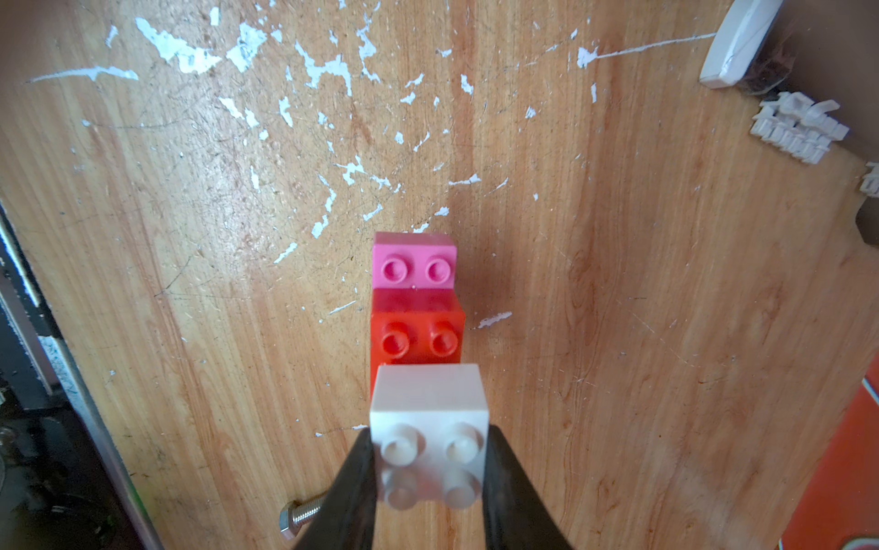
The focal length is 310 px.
**Is the red brick at pixel <417, 333> nearer the camera than the white brick at pixel <431, 404>, or is it the reverse?**
The white brick.

**Give the depth of the pink brick at pixel <415, 260> relative to the camera. (Unit: centimeters)**
Approximately 11.7 cm.

**How wide is the white brick at pixel <431, 404> from the gripper's point of view? (Unit: centimeters)**
Approximately 3.2 cm.

